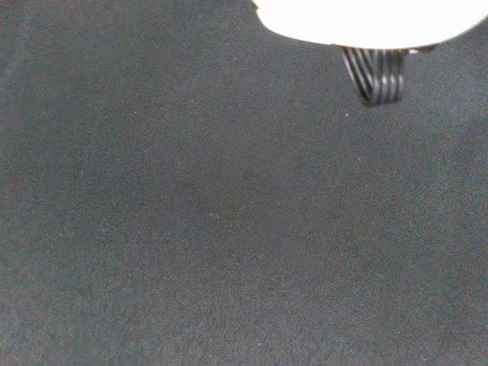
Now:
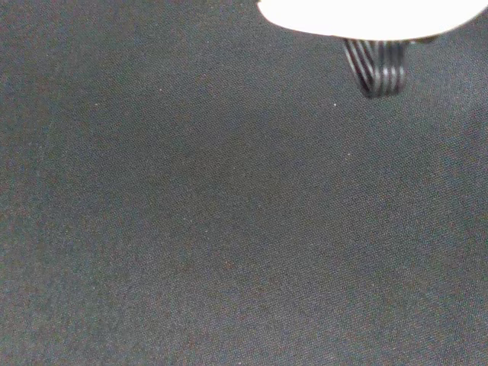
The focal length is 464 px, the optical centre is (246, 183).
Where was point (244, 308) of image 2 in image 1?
[264, 295]
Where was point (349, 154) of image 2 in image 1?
[359, 158]
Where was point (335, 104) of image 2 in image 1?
[347, 115]
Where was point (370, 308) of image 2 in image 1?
[378, 296]
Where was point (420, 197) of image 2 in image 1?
[423, 198]
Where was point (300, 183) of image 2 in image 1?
[315, 184]
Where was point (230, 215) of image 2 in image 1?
[252, 211]
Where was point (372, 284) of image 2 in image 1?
[379, 275]
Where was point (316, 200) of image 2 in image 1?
[329, 199]
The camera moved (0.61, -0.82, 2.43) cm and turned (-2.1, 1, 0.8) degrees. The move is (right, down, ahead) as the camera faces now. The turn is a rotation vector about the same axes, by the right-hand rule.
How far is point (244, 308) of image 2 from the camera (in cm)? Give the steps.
In image 1: (264, 295)
Lens distortion: small
Without the rotation = (264, 295) rotated by (2.1, -1, -0.8) degrees = (257, 277)
Shift in y = 277 - 308 = -31 px
Pixels from centre = 277 - 183 = 94 px
Depth = (focal length * move down - pixels from centre * move ahead) / shift = (464 * (-0.82) - 94 * 2.43) / (-31) = (-380.48 - 228.42) / (-31) = -608.9 / (-31) = 19.6 cm
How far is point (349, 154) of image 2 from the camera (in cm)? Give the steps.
In image 1: (359, 158)
Lens distortion: small
Without the rotation = (359, 158) rotated by (2.1, -1, -0.8) degrees = (350, 140)
Shift in y = 140 - 154 = -14 px
Pixels from centre = 140 - 183 = -43 px
Depth = (focal length * move down - pixels from centre * move ahead) / shift = (464 * (-0.82) - (-43) * 2.43) / (-14) = (-380.48 - (-104.49)) / (-14) = -275.99 / (-14) = 19.7 cm
